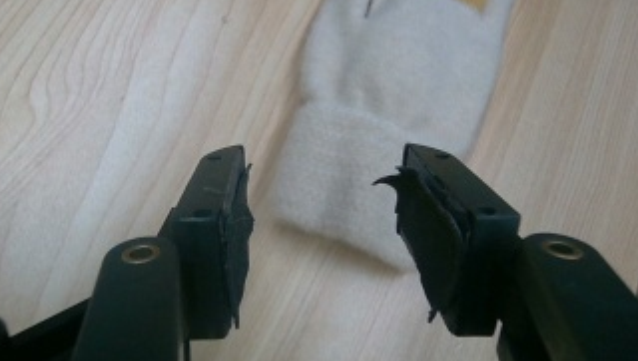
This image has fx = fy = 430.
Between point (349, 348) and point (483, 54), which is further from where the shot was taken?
Point (483, 54)
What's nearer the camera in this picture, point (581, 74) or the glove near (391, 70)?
The glove near (391, 70)
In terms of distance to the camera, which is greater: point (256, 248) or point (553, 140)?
Point (553, 140)
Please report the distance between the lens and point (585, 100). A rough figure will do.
Roughly 24 cm
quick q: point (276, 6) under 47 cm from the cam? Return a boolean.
True
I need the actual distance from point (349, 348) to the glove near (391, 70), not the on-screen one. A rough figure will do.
Roughly 12 cm
